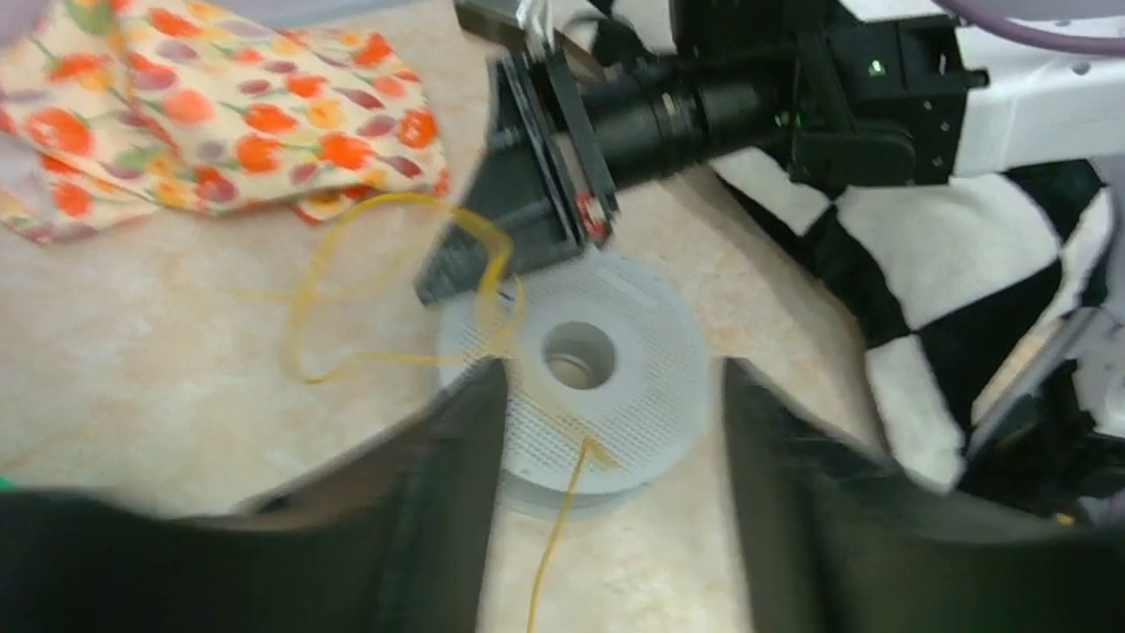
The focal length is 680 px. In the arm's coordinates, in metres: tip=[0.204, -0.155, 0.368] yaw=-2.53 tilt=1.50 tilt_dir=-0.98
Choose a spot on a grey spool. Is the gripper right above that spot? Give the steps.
Grey spool: pixel (614, 349)
Where the gripper would land: (469, 630)
Gap right in the picture ≈ 0.077 m
Gap up in the picture ≈ 0.181 m
Picture right, in the arm's axes = (cos(yaw), sin(yaw)) = (cos(-2.53), sin(-2.53)) = (-0.819, -0.574)
Picture up, in the arm's axes = (-sin(yaw), cos(yaw)) = (0.574, -0.819)
Move = gap right * picture right + gap up * picture up = 0.077 * (-0.819, -0.574) + 0.181 * (0.574, -0.819) = (0.041, -0.192) m
New position = tip + move = (0.204, -0.155) + (0.041, -0.192) = (0.245, -0.347) m
Distance to move = sqrt(0.041^2 + (-0.192)^2) = 0.196 m
Lined up (within 0.02 m)? 0.196 >= 0.02, so no
